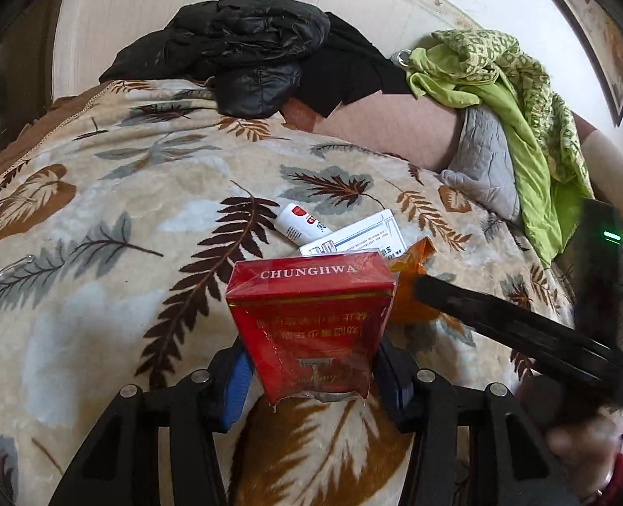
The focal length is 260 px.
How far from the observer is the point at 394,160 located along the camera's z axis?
546 mm

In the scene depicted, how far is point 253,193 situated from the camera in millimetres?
277

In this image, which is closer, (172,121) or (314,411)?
(314,411)

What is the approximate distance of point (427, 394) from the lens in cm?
6.5

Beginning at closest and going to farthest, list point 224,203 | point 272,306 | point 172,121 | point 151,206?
point 272,306 < point 151,206 < point 224,203 < point 172,121

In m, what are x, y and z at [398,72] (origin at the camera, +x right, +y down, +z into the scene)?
(0.227, -0.479, 0.520)

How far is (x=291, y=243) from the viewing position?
0.802 ft

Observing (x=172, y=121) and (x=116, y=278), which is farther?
(x=172, y=121)

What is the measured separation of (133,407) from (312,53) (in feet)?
2.058

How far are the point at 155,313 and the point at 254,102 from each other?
42.0cm

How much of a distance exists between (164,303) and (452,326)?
0.893 ft

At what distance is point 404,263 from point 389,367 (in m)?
0.126

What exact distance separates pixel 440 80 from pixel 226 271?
0.744 m

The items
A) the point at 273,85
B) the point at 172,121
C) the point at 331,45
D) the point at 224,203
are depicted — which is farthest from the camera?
the point at 331,45

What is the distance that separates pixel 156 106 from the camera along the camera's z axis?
1.106 feet

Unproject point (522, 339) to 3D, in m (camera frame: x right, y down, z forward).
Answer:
(0.101, 0.041, 0.086)

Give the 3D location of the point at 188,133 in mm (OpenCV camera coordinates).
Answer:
(-188, -184, 326)

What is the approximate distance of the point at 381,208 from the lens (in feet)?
1.130

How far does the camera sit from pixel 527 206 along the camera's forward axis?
509mm

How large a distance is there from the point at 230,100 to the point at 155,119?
146 mm

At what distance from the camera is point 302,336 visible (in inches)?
3.43

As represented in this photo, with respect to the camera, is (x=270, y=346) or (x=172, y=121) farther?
(x=172, y=121)

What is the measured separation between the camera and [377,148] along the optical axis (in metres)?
0.580
